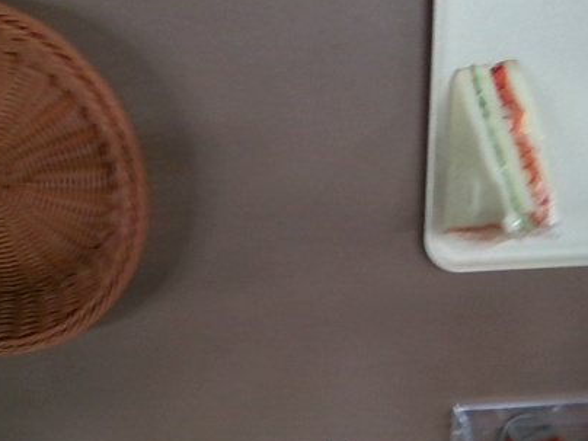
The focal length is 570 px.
The nearer to the camera, of the point at (x=213, y=409) and the point at (x=10, y=128), is the point at (x=10, y=128).
The depth of the point at (x=432, y=316) is 0.544 m.
From the viewpoint of this photo, the point at (x=50, y=137) is 0.452 m away.
The point at (x=213, y=185) is at a depth of 0.492 m.
The estimated depth of the point at (x=379, y=5) from the camera is 0.457 m.
The camera sees the point at (x=171, y=122) at a depth of 0.473 m.
